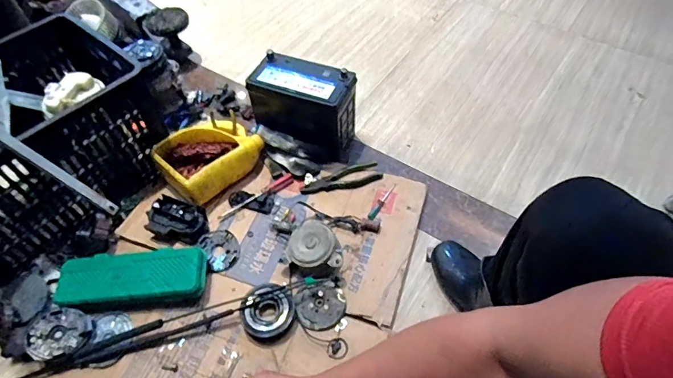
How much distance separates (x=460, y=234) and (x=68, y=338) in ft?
2.697

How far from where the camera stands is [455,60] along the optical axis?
53.11 inches

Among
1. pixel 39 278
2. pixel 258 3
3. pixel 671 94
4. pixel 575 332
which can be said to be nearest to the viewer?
pixel 575 332

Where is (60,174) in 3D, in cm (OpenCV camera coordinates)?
(-50.9, -2.7, 75.5)

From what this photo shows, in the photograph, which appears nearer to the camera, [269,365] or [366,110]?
[269,365]

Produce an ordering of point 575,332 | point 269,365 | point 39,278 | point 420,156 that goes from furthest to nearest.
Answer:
1. point 420,156
2. point 39,278
3. point 269,365
4. point 575,332

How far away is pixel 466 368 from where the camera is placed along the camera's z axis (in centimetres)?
38.5

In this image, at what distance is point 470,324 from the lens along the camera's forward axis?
390 millimetres

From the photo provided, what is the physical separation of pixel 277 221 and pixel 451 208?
1.362 feet

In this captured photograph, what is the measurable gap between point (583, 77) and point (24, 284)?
1571 millimetres

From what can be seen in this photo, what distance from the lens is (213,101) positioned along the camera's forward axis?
46.93 inches

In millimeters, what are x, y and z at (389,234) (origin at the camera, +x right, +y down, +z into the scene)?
(117, 102, 913)

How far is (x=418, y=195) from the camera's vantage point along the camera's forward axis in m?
0.959

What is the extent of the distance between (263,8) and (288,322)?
3.830 ft

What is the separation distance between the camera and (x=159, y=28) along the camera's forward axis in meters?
1.188

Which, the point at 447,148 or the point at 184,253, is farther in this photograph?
the point at 447,148

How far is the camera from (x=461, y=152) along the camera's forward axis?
1.106 m

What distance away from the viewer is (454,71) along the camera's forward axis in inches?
51.77

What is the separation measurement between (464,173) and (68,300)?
92.4 cm

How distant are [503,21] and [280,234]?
3.789 ft

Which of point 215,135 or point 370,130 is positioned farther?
point 370,130

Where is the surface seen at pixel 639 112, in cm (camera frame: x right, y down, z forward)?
(91.4, -23.1, 123.5)

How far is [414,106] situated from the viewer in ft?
3.907
